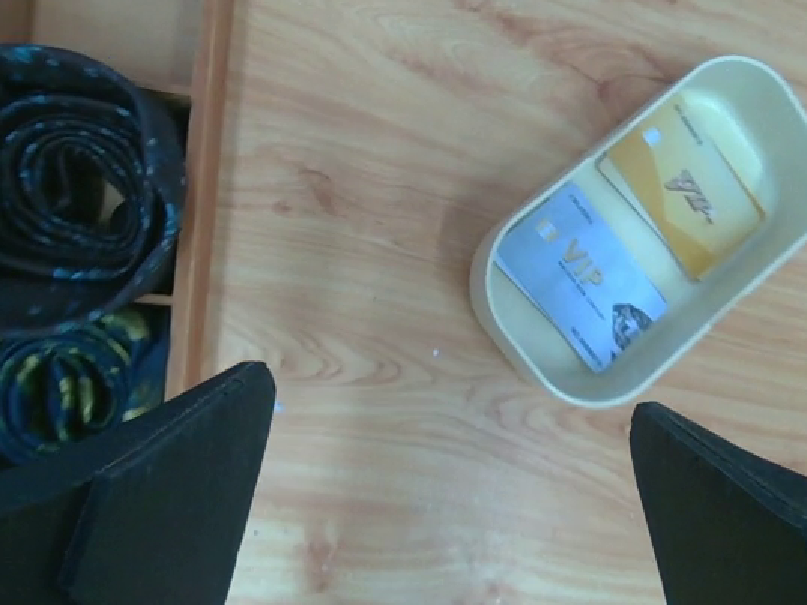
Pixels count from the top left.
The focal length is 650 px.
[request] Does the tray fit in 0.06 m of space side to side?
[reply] no
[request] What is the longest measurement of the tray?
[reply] Around 0.194 m, longest side.
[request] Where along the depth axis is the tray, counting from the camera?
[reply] The camera is 0.330 m from the tray.
